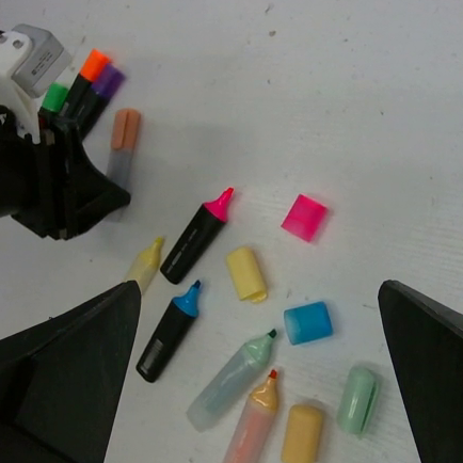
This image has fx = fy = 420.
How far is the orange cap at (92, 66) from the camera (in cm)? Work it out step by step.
Physical size: about 3.3 cm
Edges: (85, 78), (102, 53)
Size in the image = sqrt((102 - 85)^2 + (78 - 53)^2) = 30 px
Distance from the camera = focal length * physical size / size in the image = 420 * 3.3 / 30 = 46.2 cm
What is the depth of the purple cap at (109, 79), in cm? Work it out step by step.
Physical size: about 3.3 cm
Edges: (99, 95), (116, 70)
Size in the image = sqrt((116 - 99)^2 + (95 - 70)^2) = 30 px
Distance from the camera = focal length * physical size / size in the image = 420 * 3.3 / 30 = 46.2 cm
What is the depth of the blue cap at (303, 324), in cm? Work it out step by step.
Physical size: about 3.3 cm
Edges: (286, 329), (329, 317)
Size in the image = sqrt((329 - 286)^2 + (329 - 317)^2) = 45 px
Distance from the camera = focal length * physical size / size in the image = 420 * 3.3 / 45 = 30.8 cm
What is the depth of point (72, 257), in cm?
44.1
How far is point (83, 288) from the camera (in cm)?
42.6
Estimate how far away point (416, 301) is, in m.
0.116
